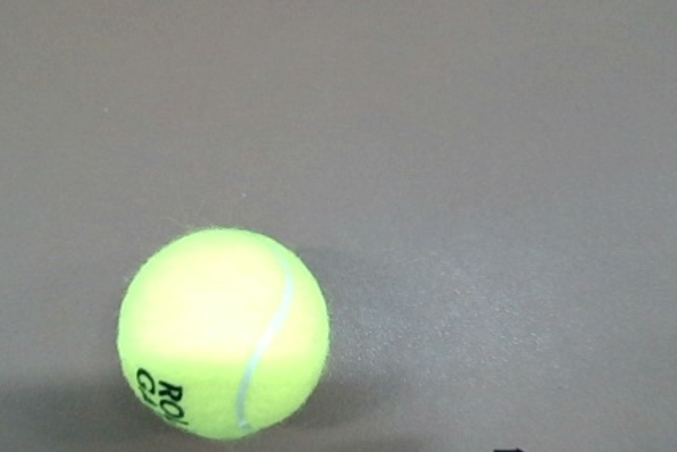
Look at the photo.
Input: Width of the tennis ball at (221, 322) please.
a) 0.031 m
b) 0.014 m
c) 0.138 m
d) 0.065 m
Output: d
